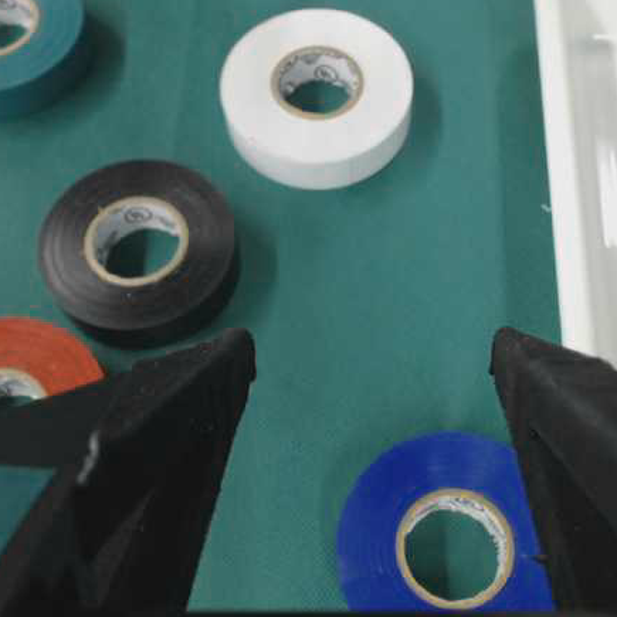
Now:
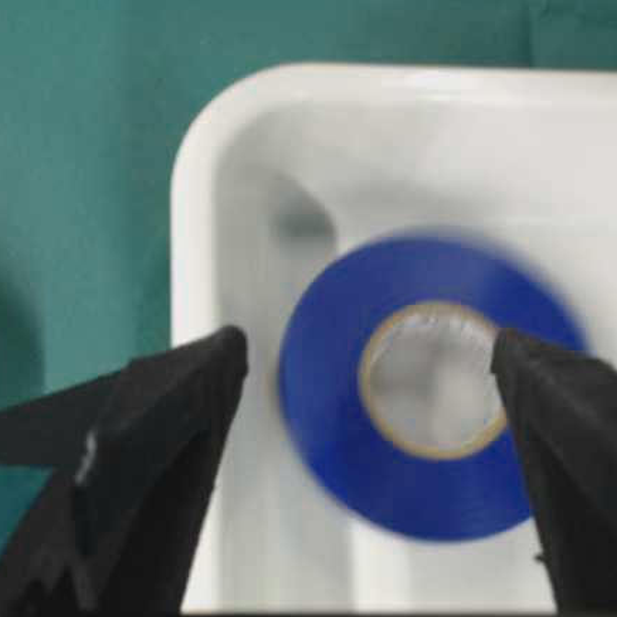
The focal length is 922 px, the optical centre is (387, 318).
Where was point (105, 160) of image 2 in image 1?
[470, 13]
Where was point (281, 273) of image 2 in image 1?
[580, 67]
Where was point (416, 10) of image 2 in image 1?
out of view
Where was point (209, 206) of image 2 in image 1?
out of view
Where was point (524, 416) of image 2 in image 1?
on the gripper
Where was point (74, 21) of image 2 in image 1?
out of view
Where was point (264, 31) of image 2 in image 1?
out of view
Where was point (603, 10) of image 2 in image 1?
out of view
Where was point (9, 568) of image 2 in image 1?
on the gripper
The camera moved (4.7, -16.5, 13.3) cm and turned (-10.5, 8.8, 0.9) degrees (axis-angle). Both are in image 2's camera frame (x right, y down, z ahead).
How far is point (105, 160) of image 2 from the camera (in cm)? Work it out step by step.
Same point in image 1: (470, 13)
Lens distortion: small
Corrected for the turn = (470, 13) rotated by (10.5, -8.8, -0.9) degrees = (322, -189)
Disparity in y = -189 - 160 = -349 px
Pixels from centre = -189 - 318 = -507 px
Depth = (focal length * move down - pixels from centre * move ahead) / disparity = (922 * (-16.5) - (-507) * 13.3) / (-349) = (-15213 - (-6743.1)) / (-349) = -8469.9 / (-349) = 24.3 cm
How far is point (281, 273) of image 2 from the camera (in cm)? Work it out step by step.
Same point in image 1: (580, 67)
Lens distortion: small
Corrected for the turn = (580, 67) rotated by (10.5, -8.8, -0.9) degrees = (438, -121)
Disparity in y = -121 - 273 = -394 px
Pixels from centre = -121 - 318 = -439 px
Depth = (focal length * move down - pixels from centre * move ahead) / disparity = (922 * (-16.5) - (-439) * 13.3) / (-394) = (-15213 - (-5838.7)) / (-394) = -9374.3 / (-394) = 23.8 cm
